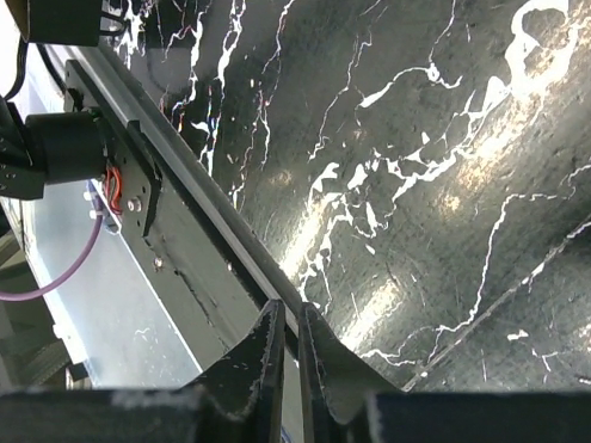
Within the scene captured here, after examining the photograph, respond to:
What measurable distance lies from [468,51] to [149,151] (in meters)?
0.289

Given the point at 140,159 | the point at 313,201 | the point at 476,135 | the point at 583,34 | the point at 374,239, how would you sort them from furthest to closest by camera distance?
the point at 140,159 > the point at 313,201 > the point at 374,239 > the point at 476,135 > the point at 583,34

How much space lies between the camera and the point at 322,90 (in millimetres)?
235

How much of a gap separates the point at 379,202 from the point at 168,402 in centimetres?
19.6

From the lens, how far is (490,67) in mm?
171

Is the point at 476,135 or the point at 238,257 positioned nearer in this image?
the point at 476,135

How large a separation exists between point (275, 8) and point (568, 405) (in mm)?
252

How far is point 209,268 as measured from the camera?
0.357m

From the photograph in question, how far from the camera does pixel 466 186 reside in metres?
0.187

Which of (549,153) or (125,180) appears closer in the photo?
(549,153)

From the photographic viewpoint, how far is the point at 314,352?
0.096m

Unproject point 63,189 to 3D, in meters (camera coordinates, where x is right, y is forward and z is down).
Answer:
(-0.306, 0.617, -0.042)

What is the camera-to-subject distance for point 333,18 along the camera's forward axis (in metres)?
0.221

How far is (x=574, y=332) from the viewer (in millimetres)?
165

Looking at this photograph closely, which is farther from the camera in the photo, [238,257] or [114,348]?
[114,348]

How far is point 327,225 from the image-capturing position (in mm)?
252

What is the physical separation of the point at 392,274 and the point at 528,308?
0.065 m

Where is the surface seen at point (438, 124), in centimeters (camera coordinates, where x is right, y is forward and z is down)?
(5.8, 19.1, -3.9)

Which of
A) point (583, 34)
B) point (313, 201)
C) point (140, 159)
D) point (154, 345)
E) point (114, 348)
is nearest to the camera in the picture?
point (583, 34)

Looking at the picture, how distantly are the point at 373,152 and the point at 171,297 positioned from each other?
0.267 metres

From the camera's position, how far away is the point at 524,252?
0.570 feet

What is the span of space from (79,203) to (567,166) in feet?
1.797

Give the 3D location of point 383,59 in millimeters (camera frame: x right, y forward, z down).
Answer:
(38, 205, -70)
